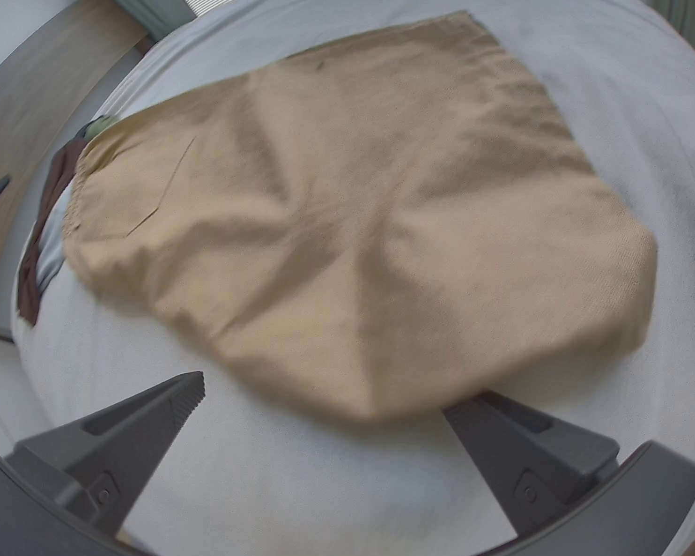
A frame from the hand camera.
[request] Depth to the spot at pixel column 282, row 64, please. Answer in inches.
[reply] 6.4 inches.
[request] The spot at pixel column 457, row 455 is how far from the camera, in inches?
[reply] 3.3 inches.
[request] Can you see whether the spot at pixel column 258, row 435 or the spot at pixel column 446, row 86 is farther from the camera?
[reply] The spot at pixel column 446, row 86.
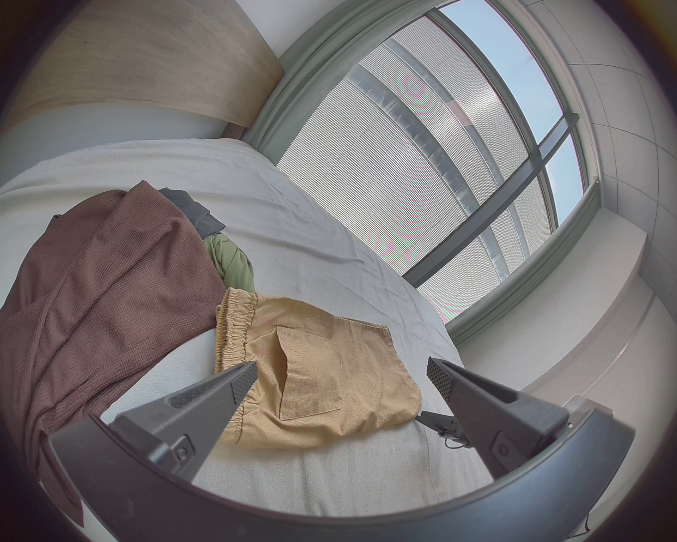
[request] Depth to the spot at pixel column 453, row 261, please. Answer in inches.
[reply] 53.2 inches.
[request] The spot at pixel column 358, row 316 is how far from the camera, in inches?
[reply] 19.8 inches.
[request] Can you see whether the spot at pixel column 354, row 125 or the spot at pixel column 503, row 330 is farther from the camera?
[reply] The spot at pixel column 503, row 330.
